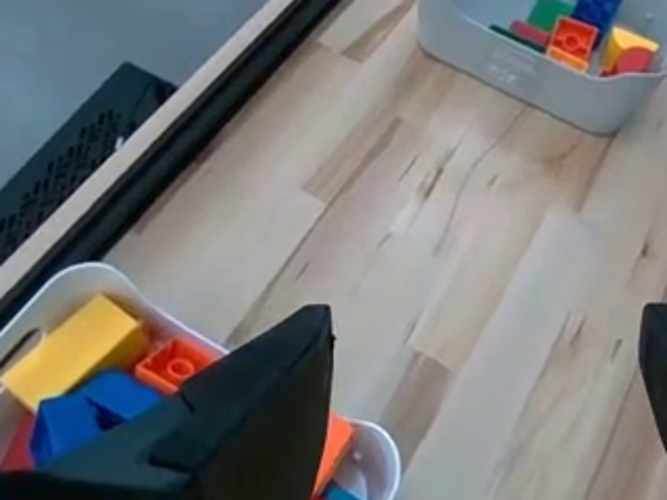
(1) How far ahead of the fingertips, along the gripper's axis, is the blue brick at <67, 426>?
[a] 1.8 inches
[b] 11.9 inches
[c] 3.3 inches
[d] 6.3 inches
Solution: [d]
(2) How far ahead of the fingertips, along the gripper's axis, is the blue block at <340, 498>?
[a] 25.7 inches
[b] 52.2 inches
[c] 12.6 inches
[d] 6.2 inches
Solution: [d]
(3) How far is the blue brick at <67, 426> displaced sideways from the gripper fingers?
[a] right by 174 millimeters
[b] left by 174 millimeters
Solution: [b]
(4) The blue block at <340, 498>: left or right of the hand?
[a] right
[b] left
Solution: [b]
